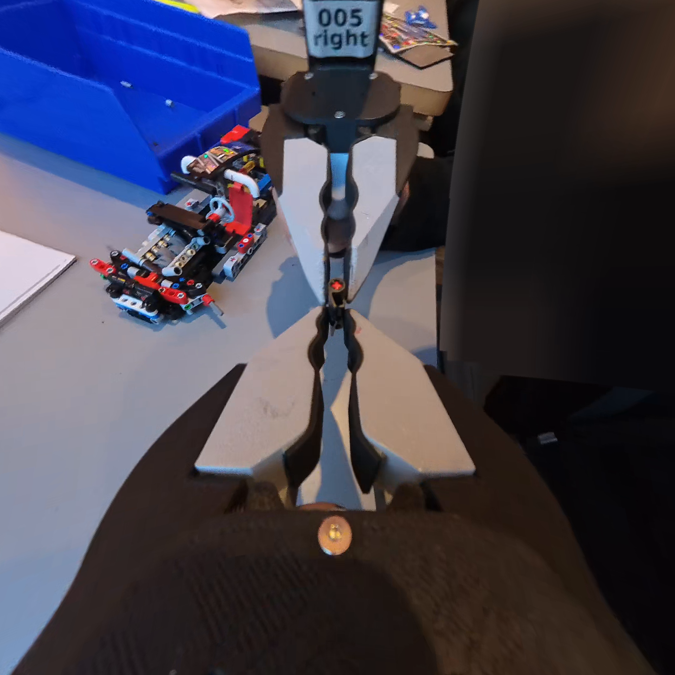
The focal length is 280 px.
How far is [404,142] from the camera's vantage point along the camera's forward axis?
162 mm

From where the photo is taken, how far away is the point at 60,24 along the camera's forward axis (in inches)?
15.00

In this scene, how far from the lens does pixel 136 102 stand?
0.410 meters

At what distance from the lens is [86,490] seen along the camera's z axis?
0.179 meters

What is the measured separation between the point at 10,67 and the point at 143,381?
30.7cm

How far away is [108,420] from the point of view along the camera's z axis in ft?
0.660

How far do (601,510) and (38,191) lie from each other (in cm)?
59.1

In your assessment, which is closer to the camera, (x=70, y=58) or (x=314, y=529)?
(x=314, y=529)

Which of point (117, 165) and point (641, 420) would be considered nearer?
point (641, 420)

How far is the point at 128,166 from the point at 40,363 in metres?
0.223

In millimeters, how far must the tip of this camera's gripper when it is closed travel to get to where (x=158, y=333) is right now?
175

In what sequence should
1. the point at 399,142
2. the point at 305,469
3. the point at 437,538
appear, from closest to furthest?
the point at 437,538, the point at 305,469, the point at 399,142

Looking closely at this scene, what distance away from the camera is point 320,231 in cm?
14.2

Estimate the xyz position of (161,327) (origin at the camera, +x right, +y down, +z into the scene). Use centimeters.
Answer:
(-15.1, -0.9, 24.3)

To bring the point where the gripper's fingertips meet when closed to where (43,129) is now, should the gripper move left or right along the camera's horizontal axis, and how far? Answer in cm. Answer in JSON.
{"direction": "left", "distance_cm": 31.9}

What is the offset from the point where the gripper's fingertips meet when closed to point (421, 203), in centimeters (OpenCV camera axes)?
(8.9, -12.7, 14.8)

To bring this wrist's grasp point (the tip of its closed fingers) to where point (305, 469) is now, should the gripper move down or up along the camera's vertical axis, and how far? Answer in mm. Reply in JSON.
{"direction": "down", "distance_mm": 50}

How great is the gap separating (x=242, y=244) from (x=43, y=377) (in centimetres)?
18.5

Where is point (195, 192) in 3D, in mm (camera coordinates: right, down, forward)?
(-167, -171, 333)

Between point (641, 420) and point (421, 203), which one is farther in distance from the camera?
point (421, 203)

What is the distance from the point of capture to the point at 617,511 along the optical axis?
197mm

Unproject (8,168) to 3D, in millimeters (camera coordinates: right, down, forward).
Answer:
(-363, -187, 313)

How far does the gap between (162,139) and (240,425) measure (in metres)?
0.464

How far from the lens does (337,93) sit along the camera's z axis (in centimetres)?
17.1

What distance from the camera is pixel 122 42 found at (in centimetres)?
39.0

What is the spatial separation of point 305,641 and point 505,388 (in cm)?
30.2

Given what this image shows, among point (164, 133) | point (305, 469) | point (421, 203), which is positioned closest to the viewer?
point (305, 469)
